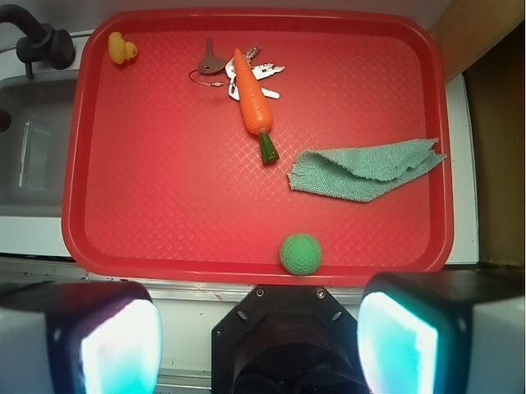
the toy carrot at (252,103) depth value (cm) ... 28
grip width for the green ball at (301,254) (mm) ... 40
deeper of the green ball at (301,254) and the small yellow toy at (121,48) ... small yellow toy
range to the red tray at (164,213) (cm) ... 29
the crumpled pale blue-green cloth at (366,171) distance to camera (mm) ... 279
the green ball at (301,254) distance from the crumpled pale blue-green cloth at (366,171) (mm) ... 112
